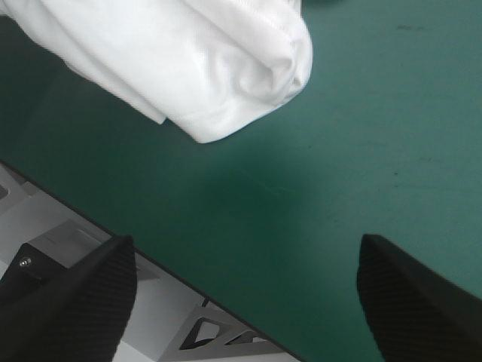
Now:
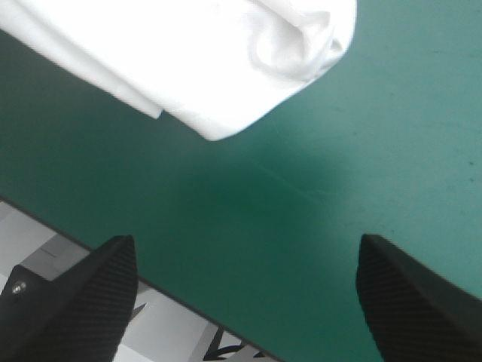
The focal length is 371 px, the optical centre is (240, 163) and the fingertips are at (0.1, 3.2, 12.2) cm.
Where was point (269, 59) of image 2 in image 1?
[248, 88]
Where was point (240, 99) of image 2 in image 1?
[225, 114]
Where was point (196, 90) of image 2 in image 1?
[193, 104]
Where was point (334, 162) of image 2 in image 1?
[294, 167]
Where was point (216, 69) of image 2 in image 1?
[208, 92]
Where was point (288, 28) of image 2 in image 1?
[261, 68]
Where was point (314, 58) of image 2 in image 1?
[280, 90]
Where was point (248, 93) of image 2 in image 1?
[231, 111]
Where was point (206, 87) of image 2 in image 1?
[200, 103]
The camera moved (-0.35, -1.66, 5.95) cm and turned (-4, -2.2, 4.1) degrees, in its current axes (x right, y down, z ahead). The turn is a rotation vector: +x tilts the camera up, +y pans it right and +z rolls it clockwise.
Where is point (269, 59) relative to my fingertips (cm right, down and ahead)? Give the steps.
Same point in image 1: (248, 88)
Lens distortion: small
With the camera's turn undone = (248, 88) rotated by (4, 2.2, -4.1) degrees = (256, 60)
Shift in x = 256 - 269 = -13 px
Pixels from centre = 256 - 240 = 16 px
Depth = (focal length * move right - pixels from centre * move ahead) / shift = (371 * (-0.35) - 16 * 5.95) / (-13) = (-129.85 - 95.2) / (-13) = -225.05 / (-13) = 17.3 cm
Right of the camera = (x - centre x) * depth / focal length = (269 - 240) * 17.3 / 371 = 1.4 cm
Down from the camera = (y - centre y) * depth / focal length = (59 - 163) * 17.3 / 371 = -4.8 cm
Offset = (right, down, depth) - fingertips = (1.4, -4.8, 17.3) - (0.1, 3.2, 12.2) = (1.3, -8.0, 5.1) cm
Between the fingers? no
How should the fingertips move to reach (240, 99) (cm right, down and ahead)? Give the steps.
Same point in image 1: (225, 114)
Lens distortion: small, but there's too little parallax to triangulate reliably
Depth ≈ 17.6 cm
Right of the camera = (x - centre x) * depth / focal length = (240 - 240) * 17.6 / 371 = 0.0 cm
Down from the camera = (y - centre y) * depth / focal length = (99 - 163) * 17.6 / 371 = -3.0 cm
Offset = (right, down, depth) - fingertips = (0.0, -3.0, 17.6) - (0.1, 3.2, 12.2) = (-0.1, -6.2, 5.4) cm
Between the fingers? no
